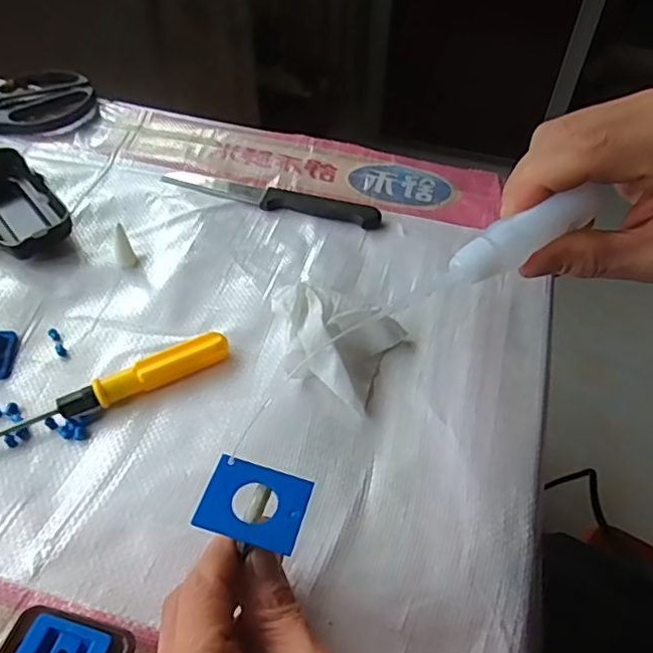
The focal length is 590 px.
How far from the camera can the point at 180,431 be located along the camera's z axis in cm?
34.1

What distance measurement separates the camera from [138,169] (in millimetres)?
497

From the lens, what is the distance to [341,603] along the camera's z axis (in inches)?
11.21

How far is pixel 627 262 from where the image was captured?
0.816ft

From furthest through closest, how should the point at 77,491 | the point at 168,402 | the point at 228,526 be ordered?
the point at 168,402
the point at 77,491
the point at 228,526

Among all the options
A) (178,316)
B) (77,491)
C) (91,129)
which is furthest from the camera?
(91,129)

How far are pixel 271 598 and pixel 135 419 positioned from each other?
15.8 centimetres

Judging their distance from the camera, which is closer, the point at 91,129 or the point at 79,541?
the point at 79,541

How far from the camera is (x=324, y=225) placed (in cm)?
45.9

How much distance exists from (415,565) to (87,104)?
485mm

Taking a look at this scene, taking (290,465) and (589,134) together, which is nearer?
(589,134)

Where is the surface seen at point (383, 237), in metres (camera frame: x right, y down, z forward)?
(0.043, -0.068, 0.450)

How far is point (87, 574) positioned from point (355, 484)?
141 mm

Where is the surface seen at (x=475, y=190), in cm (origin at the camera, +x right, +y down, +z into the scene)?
(12.4, -11.3, 48.8)

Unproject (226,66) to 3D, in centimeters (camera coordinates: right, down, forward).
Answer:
(-27.3, -71.1, 163.8)

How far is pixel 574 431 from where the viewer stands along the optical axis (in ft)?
5.33

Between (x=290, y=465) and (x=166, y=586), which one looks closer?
(x=166, y=586)

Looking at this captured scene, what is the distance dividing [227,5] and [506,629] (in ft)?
5.24

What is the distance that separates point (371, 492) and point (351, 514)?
0.02 metres

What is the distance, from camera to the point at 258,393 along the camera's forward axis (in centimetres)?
35.7

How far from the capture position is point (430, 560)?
295mm

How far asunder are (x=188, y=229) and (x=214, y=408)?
6.36 inches

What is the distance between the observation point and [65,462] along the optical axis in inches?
13.11
